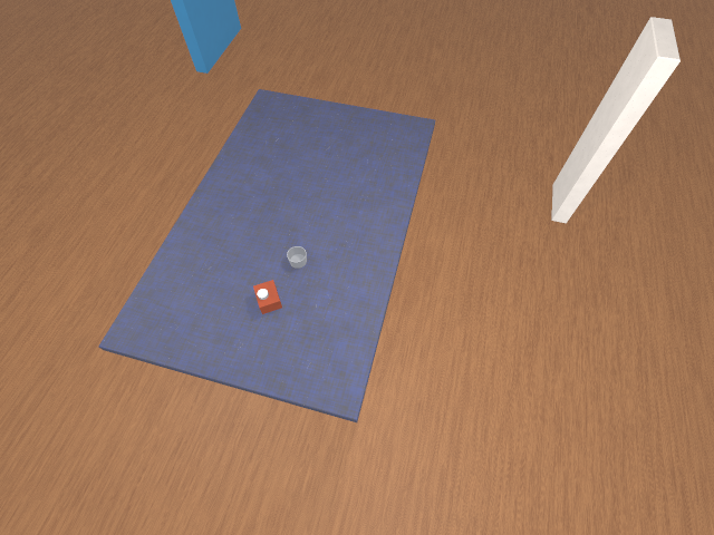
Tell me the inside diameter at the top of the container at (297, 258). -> 50 millimeters.
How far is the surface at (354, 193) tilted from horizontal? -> 0°.
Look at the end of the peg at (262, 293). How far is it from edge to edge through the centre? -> 28 millimeters.
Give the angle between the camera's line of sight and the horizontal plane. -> 59°.
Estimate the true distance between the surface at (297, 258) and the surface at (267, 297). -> 165 millimeters.
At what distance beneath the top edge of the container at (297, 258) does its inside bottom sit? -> 34 millimeters.
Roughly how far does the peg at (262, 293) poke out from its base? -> 11 millimeters.
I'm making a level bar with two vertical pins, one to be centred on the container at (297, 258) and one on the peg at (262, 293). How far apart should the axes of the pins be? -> 151 millimeters.
